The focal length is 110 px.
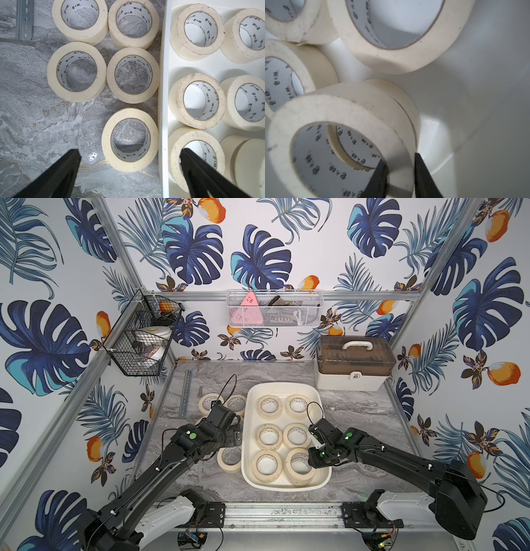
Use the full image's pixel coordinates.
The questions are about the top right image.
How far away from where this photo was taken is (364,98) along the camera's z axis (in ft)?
0.236

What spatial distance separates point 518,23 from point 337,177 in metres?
0.216

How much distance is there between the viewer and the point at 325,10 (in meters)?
0.106

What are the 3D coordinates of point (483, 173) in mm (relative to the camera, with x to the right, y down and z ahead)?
(111, 90, 141)

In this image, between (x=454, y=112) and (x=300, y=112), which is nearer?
(x=300, y=112)

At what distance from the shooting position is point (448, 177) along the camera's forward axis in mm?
156

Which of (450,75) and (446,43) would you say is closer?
(446,43)

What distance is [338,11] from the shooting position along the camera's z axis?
0.098 metres

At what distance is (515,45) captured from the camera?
0.322 ft

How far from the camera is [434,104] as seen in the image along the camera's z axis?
0.131 m

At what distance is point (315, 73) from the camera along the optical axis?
0.443ft

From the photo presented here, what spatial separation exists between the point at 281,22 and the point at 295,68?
4.4 cm

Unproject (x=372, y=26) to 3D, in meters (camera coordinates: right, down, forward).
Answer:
(-0.027, -0.076, 0.125)

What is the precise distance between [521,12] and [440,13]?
80 mm

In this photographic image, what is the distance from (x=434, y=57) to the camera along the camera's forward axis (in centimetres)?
8.5

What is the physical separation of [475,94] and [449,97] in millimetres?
27
